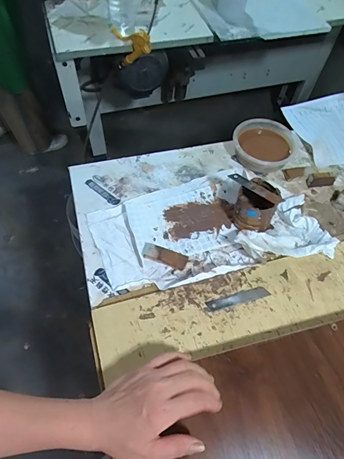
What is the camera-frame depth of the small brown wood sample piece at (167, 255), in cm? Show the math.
Edges: (143, 248), (186, 265)
Physical size across the line of sight ≈ 7.6 cm
Apparent size = √((186 − 143)² + (265 − 248)²) = 46 px
Focal length ≈ 320 px
Distance = focal length × physical size / apparent size = 320 × 7.6 / 46 = 52.9 cm
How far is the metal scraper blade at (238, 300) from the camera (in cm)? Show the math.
Edges: (206, 306), (267, 290)
Physical size across the line of sight ≈ 9.7 cm
Apparent size = √((267 − 206)² + (306 − 290)²) = 63 px
Distance = focal length × physical size / apparent size = 320 × 9.7 / 63 = 49.3 cm
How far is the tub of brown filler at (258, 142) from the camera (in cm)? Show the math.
Edges: (233, 145), (295, 145)
Physical size across the line of sight ≈ 12.7 cm
Apparent size = 295 − 233 = 62 px
Distance = focal length × physical size / apparent size = 320 × 12.7 / 62 = 65.5 cm
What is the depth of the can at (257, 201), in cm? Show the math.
Edges: (262, 179), (240, 229)
Physical size across the line of sight ≈ 9.3 cm
Apparent size = √((262 − 240)² + (229 − 179)²) = 55 px
Distance = focal length × physical size / apparent size = 320 × 9.3 / 55 = 54.1 cm
